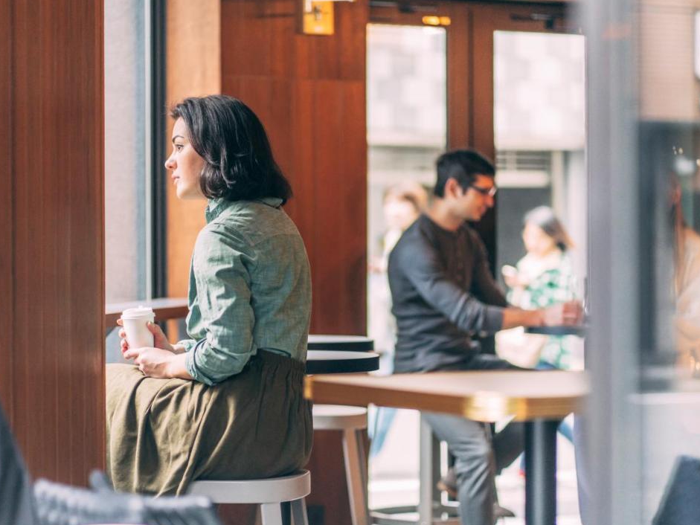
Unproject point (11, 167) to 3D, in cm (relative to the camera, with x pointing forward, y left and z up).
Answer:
(254, 68, 19)

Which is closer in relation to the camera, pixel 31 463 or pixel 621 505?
pixel 621 505

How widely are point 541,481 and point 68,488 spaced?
2.00 meters

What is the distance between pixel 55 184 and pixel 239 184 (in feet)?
1.35

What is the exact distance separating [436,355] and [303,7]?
1506 mm

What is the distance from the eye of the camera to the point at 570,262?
6.19 m

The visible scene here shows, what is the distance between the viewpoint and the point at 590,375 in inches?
72.0

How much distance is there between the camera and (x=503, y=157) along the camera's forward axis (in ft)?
20.3

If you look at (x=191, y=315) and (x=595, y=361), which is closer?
(x=595, y=361)

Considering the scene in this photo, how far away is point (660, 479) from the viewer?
6.08 feet

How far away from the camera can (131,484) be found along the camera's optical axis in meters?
2.81

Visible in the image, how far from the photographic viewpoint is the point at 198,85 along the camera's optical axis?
188 inches

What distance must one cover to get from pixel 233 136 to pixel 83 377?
654 millimetres

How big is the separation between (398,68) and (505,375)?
2.24m

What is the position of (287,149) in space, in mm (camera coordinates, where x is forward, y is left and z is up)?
(4971, 246, 443)

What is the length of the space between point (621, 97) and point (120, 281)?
126 inches

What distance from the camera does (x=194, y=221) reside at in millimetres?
4767

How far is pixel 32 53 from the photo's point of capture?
261 centimetres

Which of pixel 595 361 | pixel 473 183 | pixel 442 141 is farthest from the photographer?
pixel 442 141

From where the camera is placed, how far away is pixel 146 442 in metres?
2.82

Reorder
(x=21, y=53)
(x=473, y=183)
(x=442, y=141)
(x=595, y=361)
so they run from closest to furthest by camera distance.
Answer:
1. (x=595, y=361)
2. (x=21, y=53)
3. (x=473, y=183)
4. (x=442, y=141)

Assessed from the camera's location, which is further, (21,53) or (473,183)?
(473,183)

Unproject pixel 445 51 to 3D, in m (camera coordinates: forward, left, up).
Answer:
(5.46, -0.41, 0.91)
